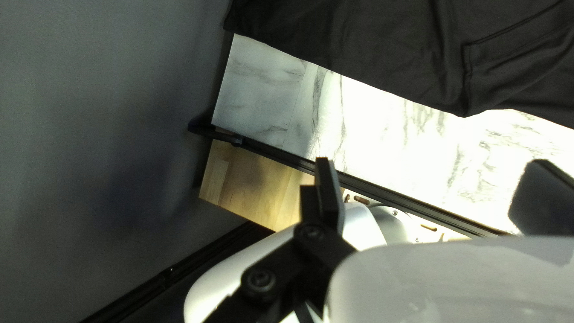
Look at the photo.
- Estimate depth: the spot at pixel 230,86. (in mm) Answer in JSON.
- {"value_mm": 625}
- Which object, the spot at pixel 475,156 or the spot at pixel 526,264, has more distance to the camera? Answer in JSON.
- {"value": "spot at pixel 475,156"}
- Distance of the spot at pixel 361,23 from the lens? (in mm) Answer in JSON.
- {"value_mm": 534}
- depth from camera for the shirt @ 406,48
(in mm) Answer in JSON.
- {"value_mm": 518}
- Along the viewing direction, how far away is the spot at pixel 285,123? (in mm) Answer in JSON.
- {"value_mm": 600}
